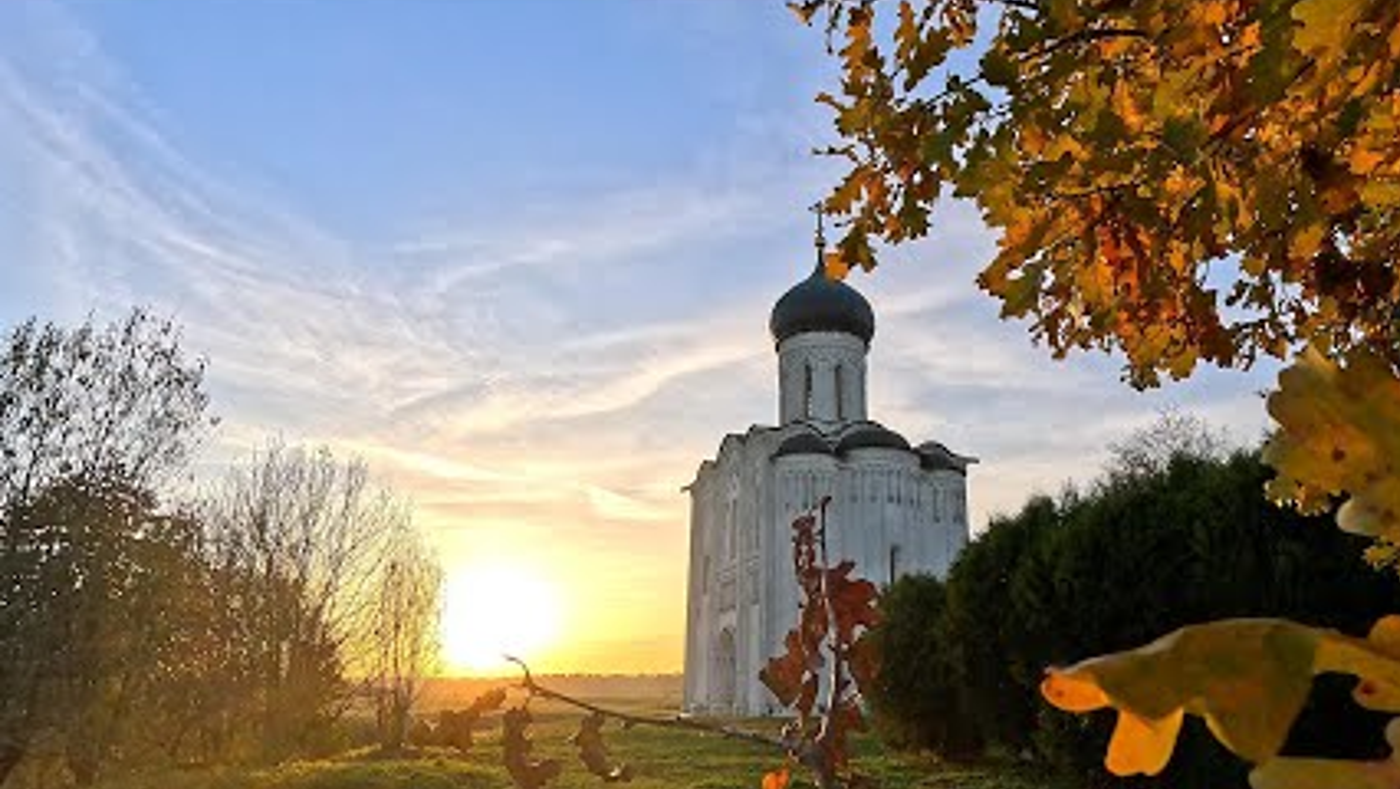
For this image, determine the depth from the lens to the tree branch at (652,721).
~696 millimeters
